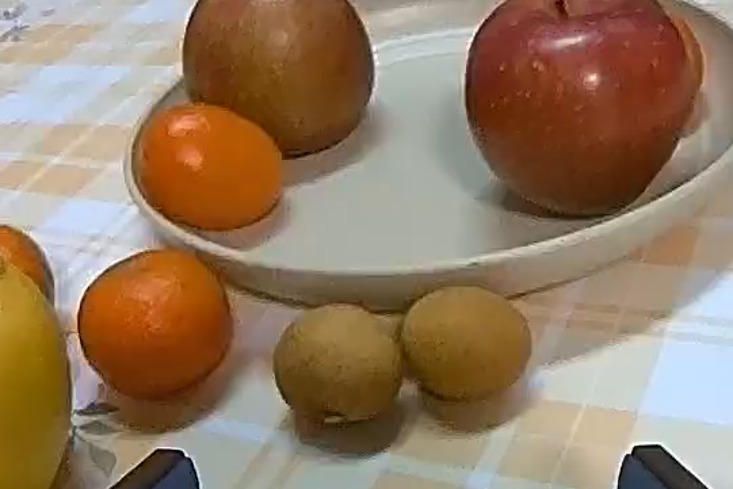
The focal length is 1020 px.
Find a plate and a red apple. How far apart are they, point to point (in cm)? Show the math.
Plate: pixel (399, 214), depth: about 29.4 cm
Red apple: pixel (579, 86), depth: about 24.1 cm
Gap across the image: about 5.3 cm
Depth gap = 29.4 - 24.1 = 5.3 cm
Total distance = sqrt(gap across the image^2 + depth gap^2) = sqrt(5.3^2 + 5.3^2) = 7.5 cm
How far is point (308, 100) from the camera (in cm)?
31.0
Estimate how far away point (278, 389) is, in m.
0.243
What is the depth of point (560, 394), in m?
0.226
